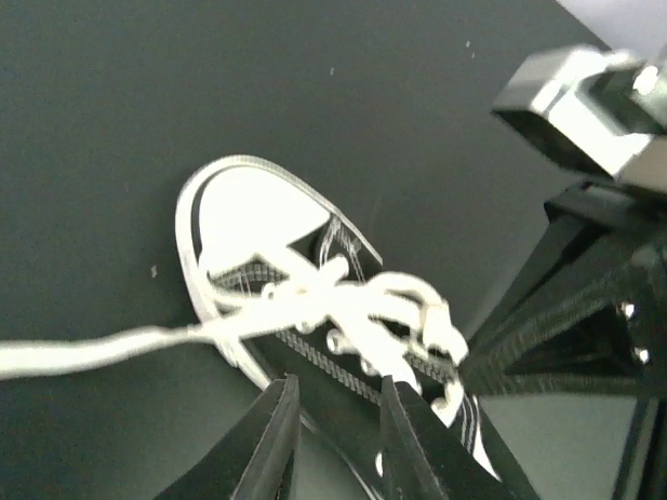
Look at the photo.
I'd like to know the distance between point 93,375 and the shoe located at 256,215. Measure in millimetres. 96 mm
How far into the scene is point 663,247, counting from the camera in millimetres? 133 mm
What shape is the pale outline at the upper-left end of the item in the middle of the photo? It is a rounded, curved loop.
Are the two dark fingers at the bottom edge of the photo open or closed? Open, with a gap between them
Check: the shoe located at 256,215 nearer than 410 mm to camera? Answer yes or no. yes
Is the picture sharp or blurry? The picture is somewhat soft and blurry, with bright white areas that look washed out.
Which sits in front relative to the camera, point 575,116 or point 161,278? point 575,116
